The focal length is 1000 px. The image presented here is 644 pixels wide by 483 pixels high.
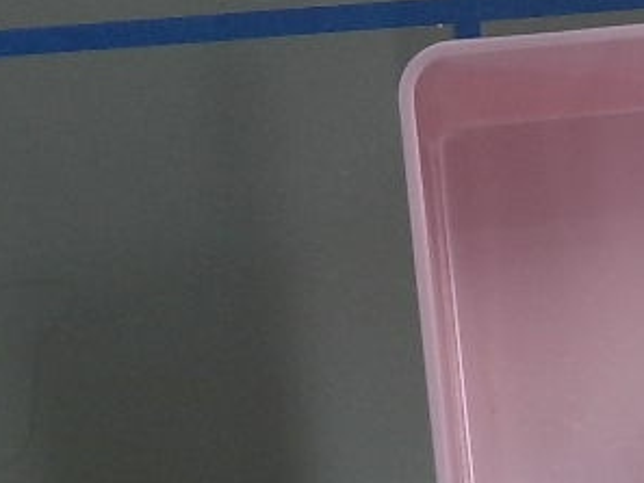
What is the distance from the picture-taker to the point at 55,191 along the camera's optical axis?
39.1 cm

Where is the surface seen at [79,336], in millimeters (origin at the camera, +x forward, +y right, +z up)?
(389, -89, -35)

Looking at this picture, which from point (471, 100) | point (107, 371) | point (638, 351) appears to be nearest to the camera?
point (471, 100)

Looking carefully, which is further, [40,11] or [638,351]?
[40,11]

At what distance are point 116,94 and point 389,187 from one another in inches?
4.25

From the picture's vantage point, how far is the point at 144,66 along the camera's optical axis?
387 millimetres

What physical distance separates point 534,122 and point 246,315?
12.9cm

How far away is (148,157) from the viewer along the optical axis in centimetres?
38.7

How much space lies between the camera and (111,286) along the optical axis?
38.8 cm

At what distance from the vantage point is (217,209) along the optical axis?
38.3 cm

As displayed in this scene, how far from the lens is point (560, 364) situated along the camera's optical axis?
36.4cm

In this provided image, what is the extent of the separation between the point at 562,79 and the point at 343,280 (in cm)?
11.6

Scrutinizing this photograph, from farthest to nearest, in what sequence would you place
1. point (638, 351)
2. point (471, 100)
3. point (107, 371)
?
point (107, 371)
point (638, 351)
point (471, 100)

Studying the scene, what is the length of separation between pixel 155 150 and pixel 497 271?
13.6 cm

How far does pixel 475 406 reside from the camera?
36.8cm

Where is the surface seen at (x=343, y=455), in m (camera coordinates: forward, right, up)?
(0.376, 0.008, -0.080)

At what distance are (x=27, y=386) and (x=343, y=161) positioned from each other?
0.471ft

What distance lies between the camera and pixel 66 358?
1.278 feet

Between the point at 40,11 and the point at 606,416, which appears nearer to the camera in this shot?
the point at 606,416

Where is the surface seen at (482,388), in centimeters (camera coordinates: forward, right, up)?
(36.8, 5.9, -5.5)

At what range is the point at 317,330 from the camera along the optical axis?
0.378 metres

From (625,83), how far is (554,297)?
0.085m

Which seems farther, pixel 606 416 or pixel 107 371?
pixel 107 371
